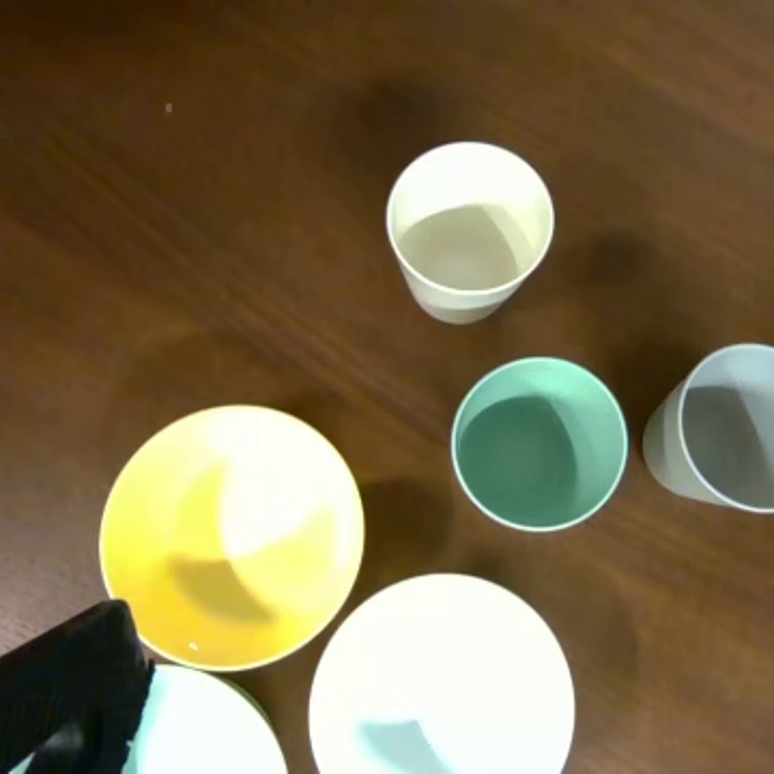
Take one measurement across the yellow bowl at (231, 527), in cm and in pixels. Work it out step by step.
True size ≈ 12.1 cm
Edge pixels: (160, 434), (306, 639)
Size in the image = sqrt((306 - 160)^2 + (639 - 434)^2) = 252 px
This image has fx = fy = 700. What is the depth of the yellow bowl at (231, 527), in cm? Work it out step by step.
Distance from the camera = focal length * true size / size in the image = 700 * 12.1 / 252 = 33.6 cm
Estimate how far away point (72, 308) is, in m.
0.385
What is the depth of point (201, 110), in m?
0.416
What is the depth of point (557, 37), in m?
0.447
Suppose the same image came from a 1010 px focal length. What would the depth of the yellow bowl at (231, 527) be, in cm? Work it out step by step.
Distance from the camera = focal length * true size / size in the image = 1010 * 12.1 / 252 = 48.5 cm
